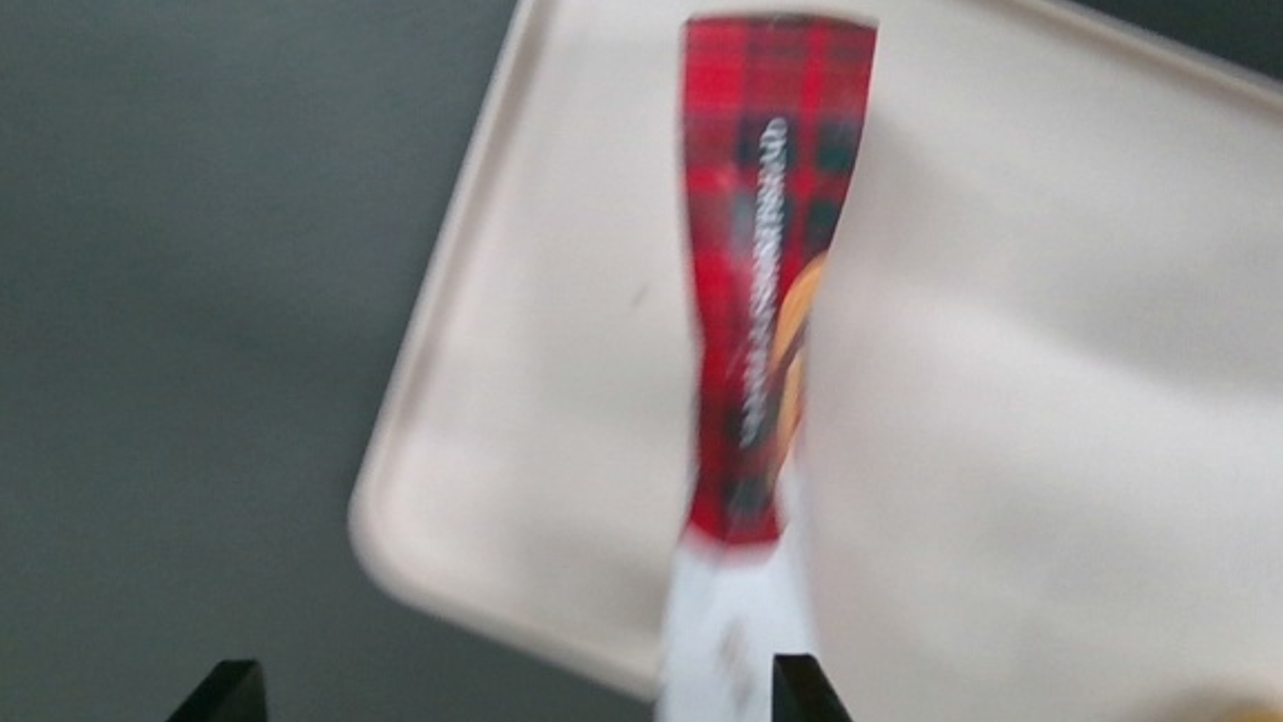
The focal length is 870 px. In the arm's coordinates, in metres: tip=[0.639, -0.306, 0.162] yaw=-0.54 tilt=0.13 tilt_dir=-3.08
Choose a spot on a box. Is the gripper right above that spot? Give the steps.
Box: pixel (767, 397)
Where the gripper would land: (585, 428)
Gap right in the image ≈ 0.058 m
Gap up in the image ≈ 0.026 m
Image right, in the arm's axes = (cos(yaw), sin(yaw)) = (cos(-0.54), sin(-0.54)) = (0.858, -0.514)
Image up, in the arm's axes = (-sin(yaw), cos(yaw)) = (0.514, 0.858)
Move = gap right × image right + gap up × image up = 0.058 × (0.858, -0.514) + 0.026 × (0.514, 0.858) = (0.063, -0.008) m
Target = tip + move = (0.639, -0.306) + (0.063, -0.008) = (0.702, -0.314) m
Length of the move = √(0.063² + (-0.008)²) = 0.064 m
Lined up (within 0.02 m)? 0.064 ≥ 0.02, so no
